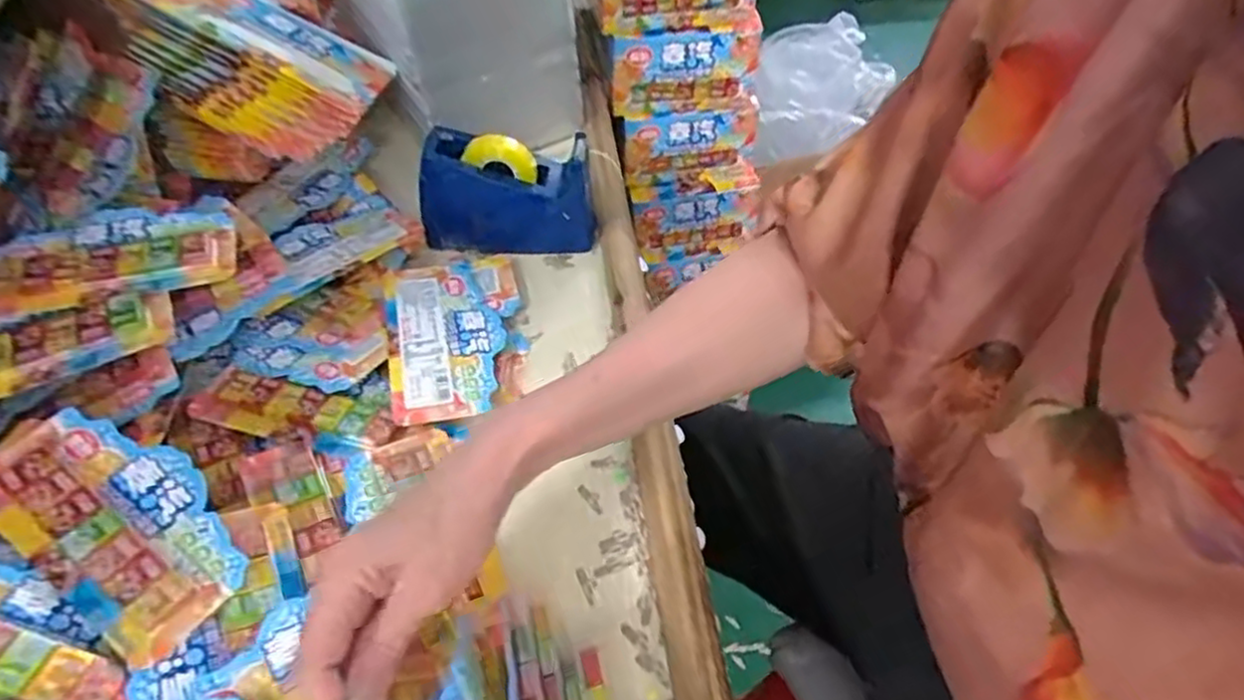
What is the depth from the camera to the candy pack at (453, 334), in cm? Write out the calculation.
Edge pixels: (446, 265), (446, 421)
Actual span across the line of sight ≈ 11.1 cm
Span in pixels = 421 - 265 = 156 px
Focal length ≈ 710 px
Depth = focal length · actual span / span in pixels = 710 · 11.1 / 156 = 50.5 cm
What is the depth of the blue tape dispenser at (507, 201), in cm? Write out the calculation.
Edge pixels: (418, 187), (589, 188)
Actual span across the line of sight ≈ 13.5 cm
Span in pixels = √((589 - 418)² + (188 - 187)²) = 171 px
Depth = focal length · actual span / span in pixels = 710 · 13.5 / 171 = 56.1 cm
